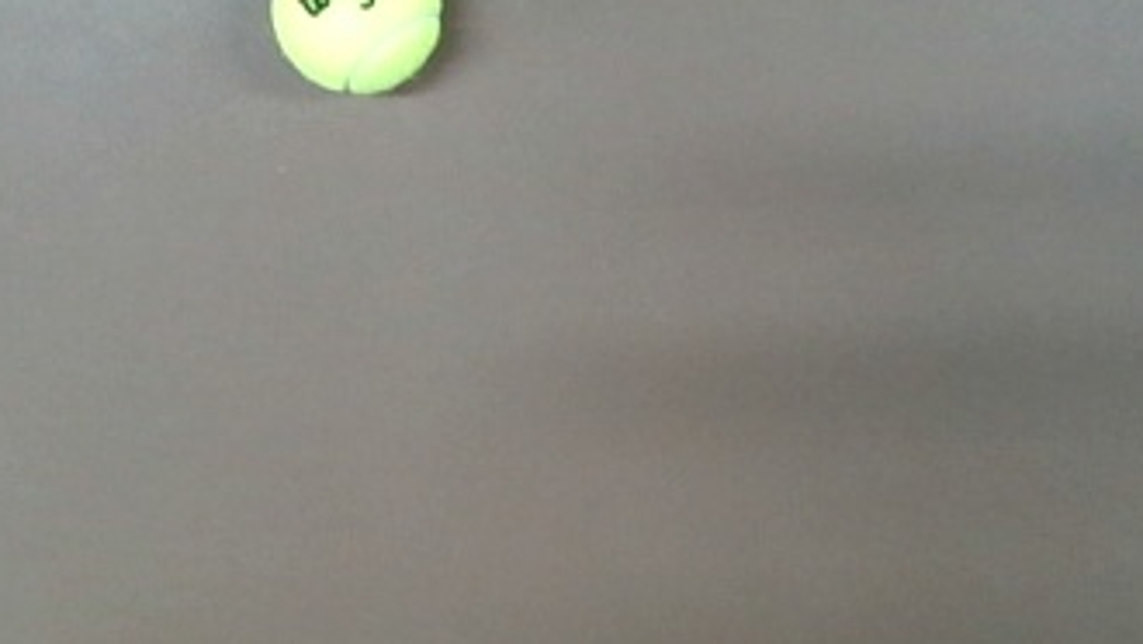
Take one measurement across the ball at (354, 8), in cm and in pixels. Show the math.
True size ≈ 6.8 cm
Endpoints: (271, 8), (441, 8)
Apparent size = 441 - 271 = 170 px
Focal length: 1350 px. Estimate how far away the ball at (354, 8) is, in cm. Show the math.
Depth = focal length · true size / apparent size = 1350 · 6.8 / 170 = 54.0 cm
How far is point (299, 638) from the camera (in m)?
0.64
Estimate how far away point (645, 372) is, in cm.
61.1
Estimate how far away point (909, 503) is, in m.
0.62
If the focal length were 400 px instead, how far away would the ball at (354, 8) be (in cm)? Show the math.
Depth = focal length · true size / apparent size = 400 · 6.8 / 170 = 16.0 cm
